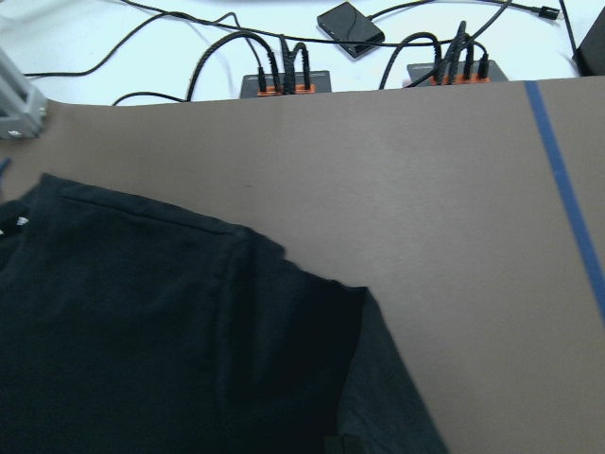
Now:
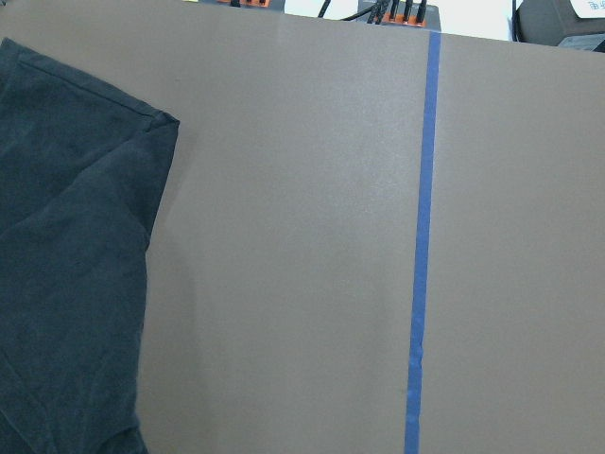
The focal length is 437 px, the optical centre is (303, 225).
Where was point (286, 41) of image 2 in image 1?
[365, 119]
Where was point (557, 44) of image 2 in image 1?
out of view
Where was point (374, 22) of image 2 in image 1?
[439, 84]
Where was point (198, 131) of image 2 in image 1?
[288, 242]
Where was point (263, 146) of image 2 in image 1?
[372, 244]
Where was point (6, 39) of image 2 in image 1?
[44, 174]
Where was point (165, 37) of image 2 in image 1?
[226, 140]
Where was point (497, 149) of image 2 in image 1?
out of view
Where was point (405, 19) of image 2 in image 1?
[466, 78]
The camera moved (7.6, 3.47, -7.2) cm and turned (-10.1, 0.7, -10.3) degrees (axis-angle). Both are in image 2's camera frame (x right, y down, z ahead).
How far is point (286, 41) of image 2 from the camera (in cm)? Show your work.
In image 1: (365, 119)
Lens distortion: small
Without the rotation = (365, 119) rotated by (10.1, -0.7, 10.3) degrees = (389, 47)
Disparity in x = 389 - 286 = 103 px
Pixels from centre = 389 - 303 = 86 px
Depth = (focal length * move right - pixels from centre * move ahead) / disparity = (437 * 7.6 - 86 * (-7.2)) / 103 = (3321.2 - (-619.2)) / 103 = 3940.4 / 103 = 38.3 cm
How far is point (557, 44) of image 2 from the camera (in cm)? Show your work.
In image 1: out of view, so can't triangulate
Estimated depth ~ 45.2 cm
